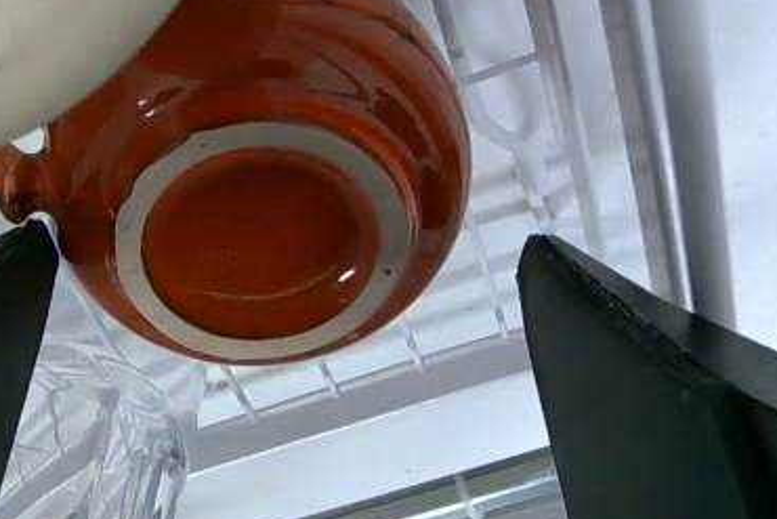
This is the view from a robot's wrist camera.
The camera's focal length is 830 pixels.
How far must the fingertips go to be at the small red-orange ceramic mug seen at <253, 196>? 0.016 metres.
